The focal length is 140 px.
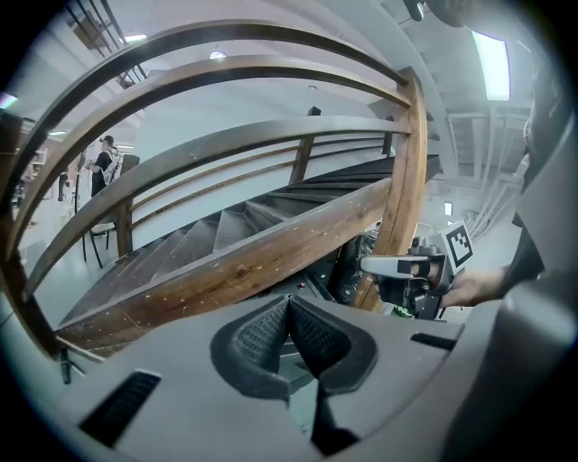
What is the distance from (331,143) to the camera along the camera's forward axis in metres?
2.01

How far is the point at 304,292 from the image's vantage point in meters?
0.67

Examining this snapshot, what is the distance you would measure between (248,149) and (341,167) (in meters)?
2.35

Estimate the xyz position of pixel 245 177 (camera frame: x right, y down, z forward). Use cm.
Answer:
(-56.5, -67.0, 165.7)

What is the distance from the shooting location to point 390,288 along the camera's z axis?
0.661 feet

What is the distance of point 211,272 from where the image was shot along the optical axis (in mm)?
391

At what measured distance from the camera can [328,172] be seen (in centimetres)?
204.7

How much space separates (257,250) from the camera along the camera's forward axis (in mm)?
439

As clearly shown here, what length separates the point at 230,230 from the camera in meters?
0.77

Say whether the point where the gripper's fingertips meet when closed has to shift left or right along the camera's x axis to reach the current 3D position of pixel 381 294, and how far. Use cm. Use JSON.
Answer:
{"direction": "right", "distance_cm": 16.5}

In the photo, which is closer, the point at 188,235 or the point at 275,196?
the point at 188,235

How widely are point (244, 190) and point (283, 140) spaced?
5.019 feet

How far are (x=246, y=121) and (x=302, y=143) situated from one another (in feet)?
2.78

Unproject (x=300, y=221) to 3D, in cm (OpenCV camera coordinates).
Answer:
(4.1, -2.7, 48.2)

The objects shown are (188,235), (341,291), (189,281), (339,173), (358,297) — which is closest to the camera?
(189,281)

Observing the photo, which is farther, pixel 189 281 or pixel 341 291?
pixel 341 291

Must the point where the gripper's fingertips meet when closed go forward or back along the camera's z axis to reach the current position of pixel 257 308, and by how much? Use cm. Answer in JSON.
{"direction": "back", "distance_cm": 2.4}

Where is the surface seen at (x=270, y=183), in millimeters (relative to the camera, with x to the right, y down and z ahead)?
(-252, -625, 1810)

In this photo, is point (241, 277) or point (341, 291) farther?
point (341, 291)

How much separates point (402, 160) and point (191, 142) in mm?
982

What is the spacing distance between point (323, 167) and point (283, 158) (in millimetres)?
685

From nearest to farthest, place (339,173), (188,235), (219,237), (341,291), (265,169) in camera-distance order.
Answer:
(219,237)
(188,235)
(341,291)
(265,169)
(339,173)

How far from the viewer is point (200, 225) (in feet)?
3.98

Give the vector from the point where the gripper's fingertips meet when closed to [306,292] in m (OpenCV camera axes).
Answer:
(0.086, 0.285, 0.567)

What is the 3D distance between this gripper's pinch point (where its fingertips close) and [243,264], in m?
0.36

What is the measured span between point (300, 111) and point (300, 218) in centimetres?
224.0

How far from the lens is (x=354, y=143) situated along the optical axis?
2204 millimetres
